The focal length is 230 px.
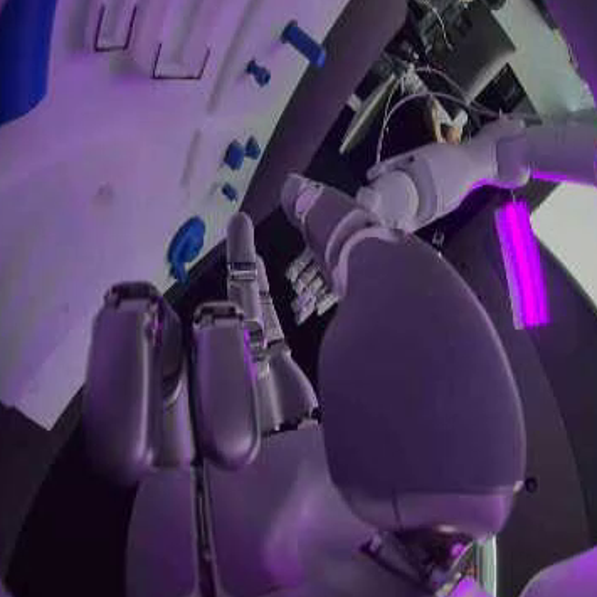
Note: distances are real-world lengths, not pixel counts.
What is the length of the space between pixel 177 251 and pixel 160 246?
29 millimetres

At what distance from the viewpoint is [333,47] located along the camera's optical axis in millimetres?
255

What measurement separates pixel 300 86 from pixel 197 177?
18.8 cm

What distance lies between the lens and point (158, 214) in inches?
7.69

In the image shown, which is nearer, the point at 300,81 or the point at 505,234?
the point at 300,81

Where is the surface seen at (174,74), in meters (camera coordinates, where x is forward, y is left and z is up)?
(0.093, 0.073, 0.099)

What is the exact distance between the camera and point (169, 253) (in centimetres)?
25.9

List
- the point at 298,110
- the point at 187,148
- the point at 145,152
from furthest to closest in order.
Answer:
the point at 298,110
the point at 187,148
the point at 145,152

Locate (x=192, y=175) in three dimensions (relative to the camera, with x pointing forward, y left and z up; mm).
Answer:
(208, 111, 100)

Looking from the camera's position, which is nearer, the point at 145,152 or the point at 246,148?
the point at 145,152

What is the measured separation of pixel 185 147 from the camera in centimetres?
17.0

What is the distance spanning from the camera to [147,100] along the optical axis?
104mm

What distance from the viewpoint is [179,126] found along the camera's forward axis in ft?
0.481

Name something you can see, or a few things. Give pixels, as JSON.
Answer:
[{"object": "blue bar", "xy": [22, 36]}, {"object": "board", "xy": [73, 177]}]

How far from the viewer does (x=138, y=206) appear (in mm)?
159

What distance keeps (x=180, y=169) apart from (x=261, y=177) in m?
0.264

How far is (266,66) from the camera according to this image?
0.176 m
